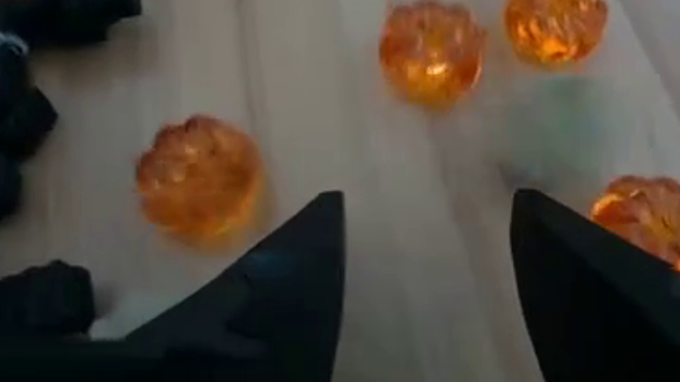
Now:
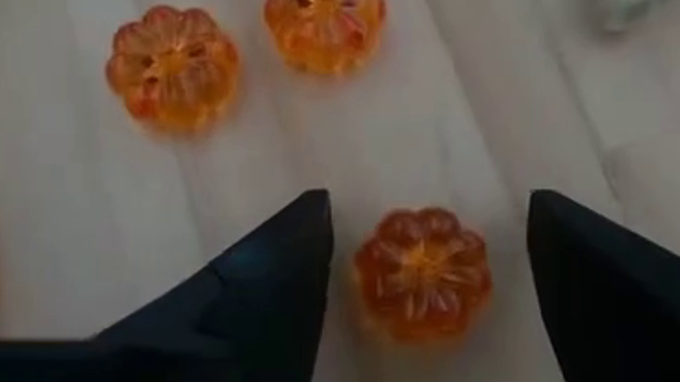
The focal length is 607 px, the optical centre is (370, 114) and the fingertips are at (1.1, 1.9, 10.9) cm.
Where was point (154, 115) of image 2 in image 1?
[415, 84]
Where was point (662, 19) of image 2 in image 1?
out of view
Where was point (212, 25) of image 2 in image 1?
[467, 16]
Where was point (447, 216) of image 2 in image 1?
[677, 187]
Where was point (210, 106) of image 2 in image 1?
[463, 81]
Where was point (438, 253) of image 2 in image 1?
[670, 218]
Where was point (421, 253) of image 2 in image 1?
[656, 215]
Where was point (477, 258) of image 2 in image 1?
out of view
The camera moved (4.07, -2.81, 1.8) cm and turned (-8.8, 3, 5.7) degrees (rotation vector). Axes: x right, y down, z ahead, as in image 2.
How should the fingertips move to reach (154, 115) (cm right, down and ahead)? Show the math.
Same point in image 1: (415, 84)
Lens distortion: small
Corrected for the turn = (415, 84) rotated by (8.8, -3, -5.7) degrees = (376, -13)
Shift in x = 376 − 154 = 222 px
Pixels from centre = 376 − 370 = 6 px
Depth = (focal length × move right − pixels from centre × move ahead) ÷ shift = (607 × 4.07 − 6 × 1.8) ÷ 222 = (2470.49 − 10.8) ÷ 222 = 2459.69 ÷ 222 = 11.1 cm
Right of the camera = (x − centre x) × depth ÷ focal length = (154 − 370) × 11.1 ÷ 607 = -3.9 cm
Down from the camera = (y − centre y) × depth ÷ focal length = (115 − 114) × 11.1 ÷ 607 = 0.0 cm
Offset = (right, down, depth) − fingertips = (-3.9, 0.0, 11.1) − (1.1, 1.9, 10.9) = (-5.0, -1.9, 0.2) cm
Between the fingers? no
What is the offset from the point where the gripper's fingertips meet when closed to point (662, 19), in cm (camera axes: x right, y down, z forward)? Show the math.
Same point in image 1: out of view, so can't triangulate
Depth ≈ 13.1 cm
Right of the camera = (x − centre x) × depth ÷ focal length = (662 − 370) × 13.1 ÷ 607 = 6.3 cm
Down from the camera = (y − centre y) × depth ÷ focal length = (19 − 114) × 13.1 ÷ 607 = -2.1 cm
Offset = (right, down, depth) − fingertips = (6.3, -2.1, 13.1) − (1.1, 1.9, 10.9) = (5.2, -4.0, 2.2) cm
Between the fingers? no
